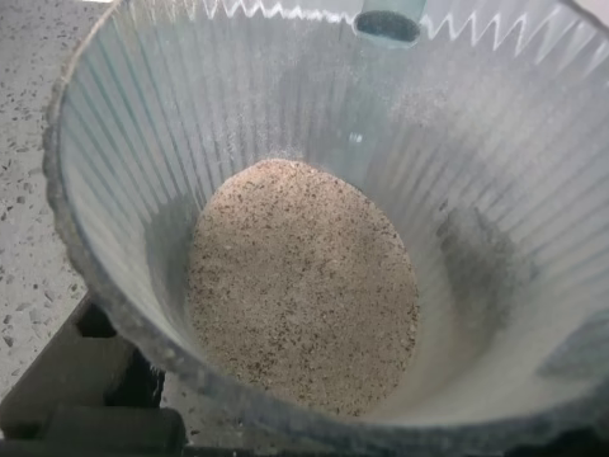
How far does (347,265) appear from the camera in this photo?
156 mm

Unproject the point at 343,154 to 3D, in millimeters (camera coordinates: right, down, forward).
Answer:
(15, -29, 164)

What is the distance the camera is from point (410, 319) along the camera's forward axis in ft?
0.49

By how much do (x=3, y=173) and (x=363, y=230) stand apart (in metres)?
0.15

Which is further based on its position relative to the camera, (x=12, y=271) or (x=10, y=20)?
(x=10, y=20)

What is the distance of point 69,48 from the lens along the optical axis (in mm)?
210

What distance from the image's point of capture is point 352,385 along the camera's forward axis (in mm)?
137

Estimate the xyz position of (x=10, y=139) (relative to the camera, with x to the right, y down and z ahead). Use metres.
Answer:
(-0.132, -0.040, 0.177)

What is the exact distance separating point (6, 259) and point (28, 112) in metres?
0.08

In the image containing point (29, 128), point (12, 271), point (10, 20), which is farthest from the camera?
point (10, 20)

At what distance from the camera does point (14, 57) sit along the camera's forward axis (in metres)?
0.20

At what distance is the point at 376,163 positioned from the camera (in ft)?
0.52

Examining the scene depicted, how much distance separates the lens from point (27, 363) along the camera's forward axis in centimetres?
13.2

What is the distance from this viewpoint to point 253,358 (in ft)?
0.45

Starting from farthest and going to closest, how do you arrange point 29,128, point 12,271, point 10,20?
point 10,20
point 29,128
point 12,271

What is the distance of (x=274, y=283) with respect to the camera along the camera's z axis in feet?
0.49

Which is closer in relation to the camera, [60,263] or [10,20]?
[60,263]

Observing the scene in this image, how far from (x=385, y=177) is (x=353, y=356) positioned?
0.07 m

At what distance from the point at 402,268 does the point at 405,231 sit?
1.4cm

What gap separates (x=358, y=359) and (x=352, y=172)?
0.237 ft

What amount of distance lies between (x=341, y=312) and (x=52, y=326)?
102 mm

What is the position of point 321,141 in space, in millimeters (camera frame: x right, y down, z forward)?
(7, -34, 162)
